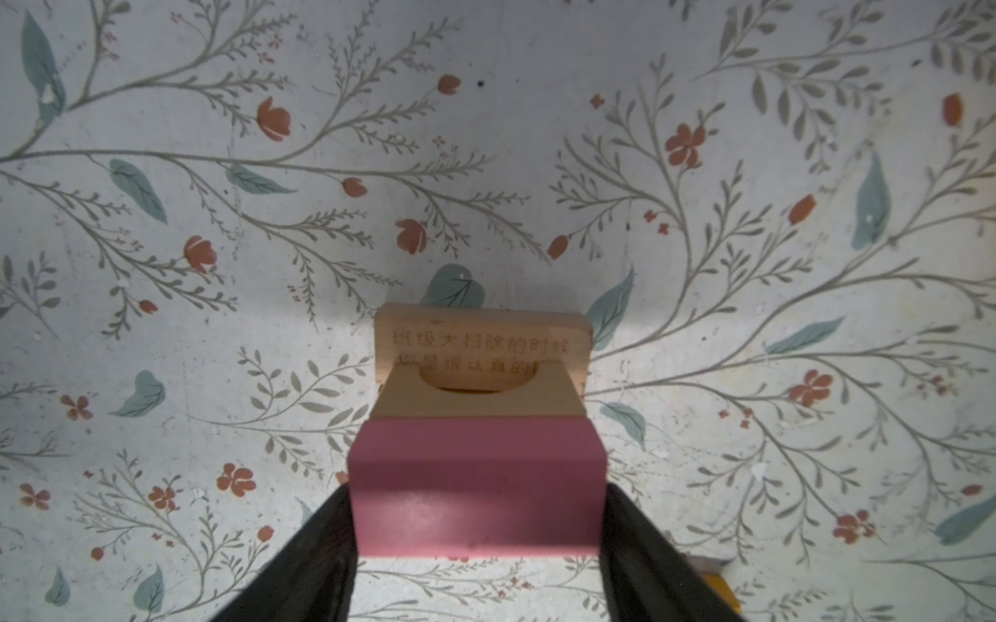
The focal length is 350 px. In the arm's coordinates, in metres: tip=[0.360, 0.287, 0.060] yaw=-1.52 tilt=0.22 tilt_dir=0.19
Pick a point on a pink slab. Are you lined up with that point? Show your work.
Pink slab: pixel (478, 485)
Spot straight below the gripper: (476, 502)
Offset right in the image ≈ 0.001 m
Offset up in the image ≈ 0.015 m
Image right, in the arm's axes = (cos(yaw), sin(yaw)) = (cos(-1.52), sin(-1.52)) = (0.051, -0.999)
Image up, in the arm's axes = (-sin(yaw), cos(yaw)) = (0.999, 0.051)
Move = offset right × image right + offset up × image up = 0.001 × (0.051, -0.999) + 0.015 × (0.999, 0.051) = (0.015, 0.000) m
Target = tip + move = (0.360, 0.287) + (0.015, 0.000) = (0.375, 0.287) m
Distance to move = √(0.015² + 0.000²) = 0.015 m
Lined up (within 0.02 m)? 0.015 < 0.02, so yes
